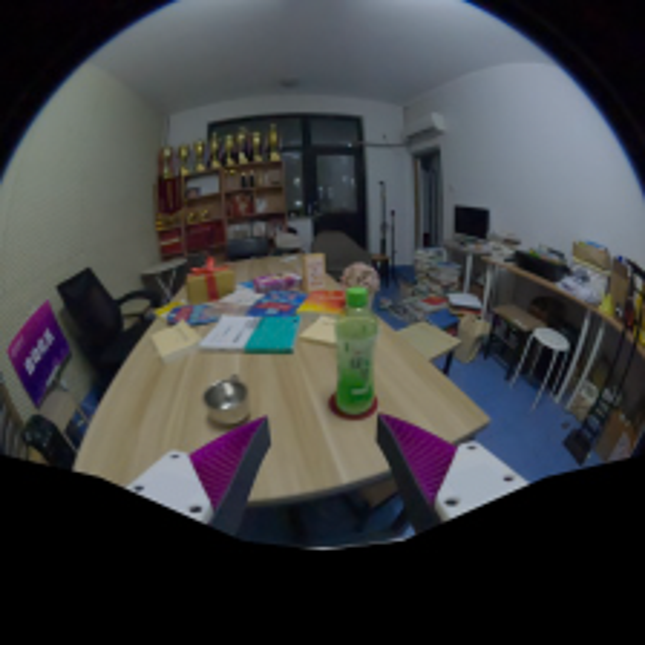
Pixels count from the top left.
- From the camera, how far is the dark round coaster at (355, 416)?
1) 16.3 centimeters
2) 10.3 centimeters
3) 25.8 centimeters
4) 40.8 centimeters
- 4)
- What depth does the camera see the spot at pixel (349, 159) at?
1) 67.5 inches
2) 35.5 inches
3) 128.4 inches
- 3)
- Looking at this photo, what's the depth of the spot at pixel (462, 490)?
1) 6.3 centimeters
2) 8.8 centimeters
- 1)
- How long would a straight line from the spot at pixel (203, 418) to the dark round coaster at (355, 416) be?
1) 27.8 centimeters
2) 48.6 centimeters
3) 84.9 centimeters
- 1)
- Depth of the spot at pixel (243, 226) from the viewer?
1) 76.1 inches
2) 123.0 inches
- 2)
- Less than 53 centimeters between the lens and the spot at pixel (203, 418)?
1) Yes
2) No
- 1)
